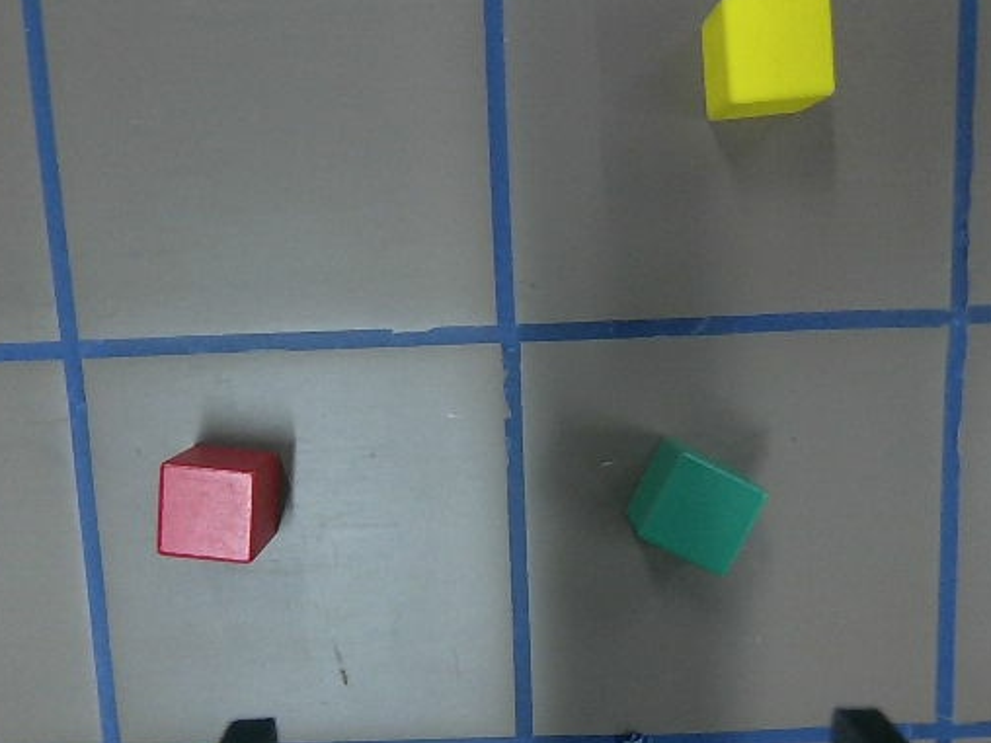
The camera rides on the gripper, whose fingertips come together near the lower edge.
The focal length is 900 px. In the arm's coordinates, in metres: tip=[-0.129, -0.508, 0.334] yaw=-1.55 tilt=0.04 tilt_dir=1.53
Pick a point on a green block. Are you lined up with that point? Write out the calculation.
Green block: at (697, 504)
Where the gripper would land: (528, 445)
Offset right in the image ≈ 0.083 m
Offset up in the image ≈ -0.023 m
Image right, in the arm's axes = (cos(yaw), sin(yaw)) = (cos(-1.55), sin(-1.55)) = (0.021, -1.000)
Image up, in the arm's axes = (-sin(yaw), cos(yaw)) = (1.000, 0.021)
Move = offset right × image right + offset up × image up = 0.083 × (0.021, -1.000) + (-0.023) × (1.000, 0.021) = (-0.021, -0.083) m
New position = tip + move = (-0.129, -0.508) + (-0.021, -0.083) = (-0.150, -0.591) m
Length of the move = √((-0.021)² + (-0.083)²) = 0.086 m
Lined up (within 0.02 m)? 0.086 ≥ 0.02, so no
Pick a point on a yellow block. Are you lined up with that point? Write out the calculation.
Yellow block: at (771, 51)
Where the gripper would land: (528, 445)
Offset right in the image ≈ 0.114 m
Offset up in the image ≈ 0.191 m
Image right, in the arm's axes = (cos(yaw), sin(yaw)) = (cos(-1.55), sin(-1.55)) = (0.021, -1.000)
Image up, in the arm's axes = (-sin(yaw), cos(yaw)) = (1.000, 0.021)
Move = offset right × image right + offset up × image up = 0.114 × (0.021, -1.000) + 0.191 × (1.000, 0.021) = (0.193, -0.110) m
New position = tip + move = (-0.129, -0.508) + (0.193, -0.110) = (0.064, -0.618) m
Length of the move = √(0.193² + (-0.110)²) = 0.222 m
Lined up (within 0.02 m)? 0.222 ≥ 0.02, so no
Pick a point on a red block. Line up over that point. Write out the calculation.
Red block: at (217, 504)
Where the gripper would land: (528, 445)
Offset right in the image ≈ -0.156 m
Offset up in the image ≈ -0.020 m
Image right, in the arm's axes = (cos(yaw), sin(yaw)) = (cos(-1.55), sin(-1.55)) = (0.021, -1.000)
Image up, in the arm's axes = (-sin(yaw), cos(yaw)) = (1.000, 0.021)
Move = offset right × image right + offset up × image up = -0.156 × (0.021, -1.000) + (-0.020) × (1.000, 0.021) = (-0.023, 0.156) m
New position = tip + move = (-0.129, -0.508) + (-0.023, 0.156) = (-0.152, -0.352) m
Length of the move = √((-0.023)² + 0.156²) = 0.158 m
Lined up before the move (within 0.02 m)? 0.158 ≥ 0.02, so no
